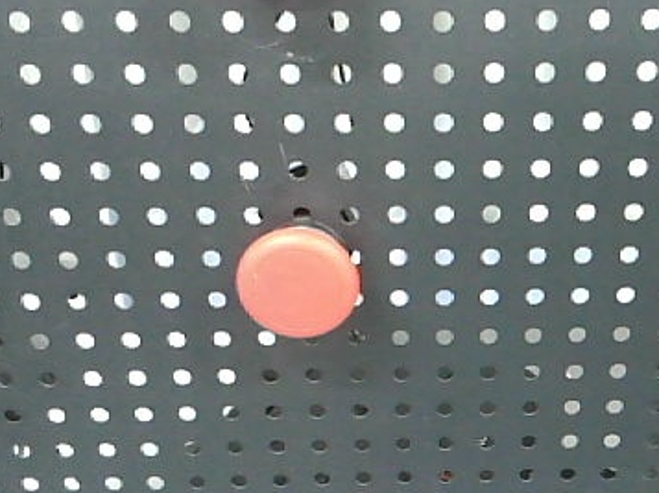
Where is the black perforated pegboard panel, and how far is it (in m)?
(628, 159), 0.294 m
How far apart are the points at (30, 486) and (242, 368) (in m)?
0.102
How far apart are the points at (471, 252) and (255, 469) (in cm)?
12.2
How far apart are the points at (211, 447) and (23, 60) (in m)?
0.150
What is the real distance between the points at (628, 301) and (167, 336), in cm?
16.3
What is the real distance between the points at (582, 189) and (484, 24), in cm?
6.2
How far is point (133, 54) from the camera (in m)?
0.278
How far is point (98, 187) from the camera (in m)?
0.297
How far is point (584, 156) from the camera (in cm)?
29.3
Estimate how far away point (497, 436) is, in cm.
34.3
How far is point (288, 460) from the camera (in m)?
0.346
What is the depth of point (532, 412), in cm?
33.9
